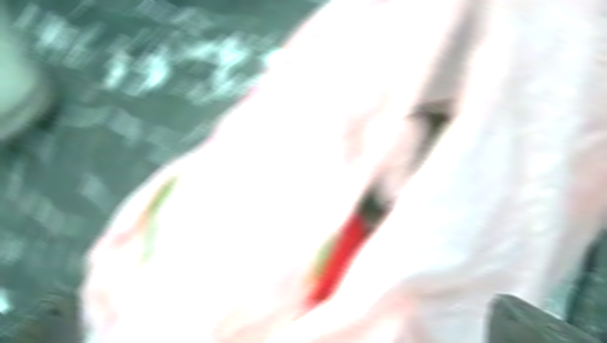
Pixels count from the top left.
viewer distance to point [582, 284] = 45.2 cm.
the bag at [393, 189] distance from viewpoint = 27.3 cm.
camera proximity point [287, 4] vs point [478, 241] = Point [478, 241].
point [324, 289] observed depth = 26.0 cm.
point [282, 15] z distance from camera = 50.2 cm.
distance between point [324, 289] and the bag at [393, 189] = 4.8 cm.
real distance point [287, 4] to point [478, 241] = 27.5 cm.
